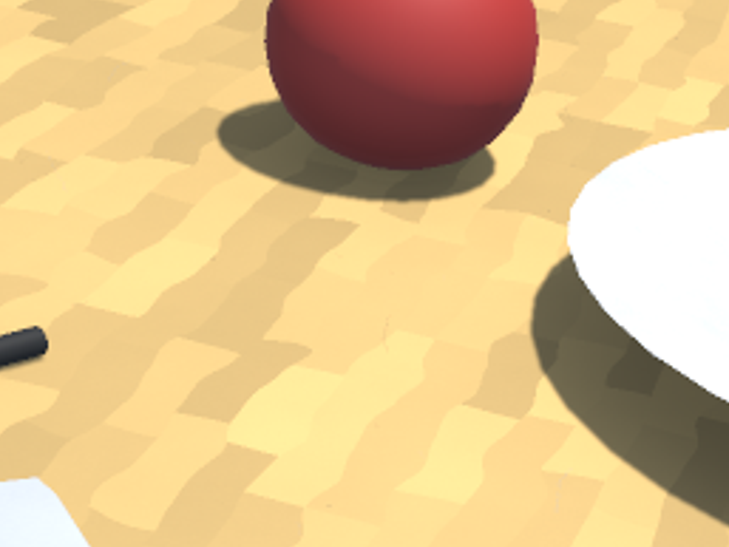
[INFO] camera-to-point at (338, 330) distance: 17.9 inches.
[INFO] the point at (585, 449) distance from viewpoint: 16.5 inches.
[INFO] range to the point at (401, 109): 19.9 inches.
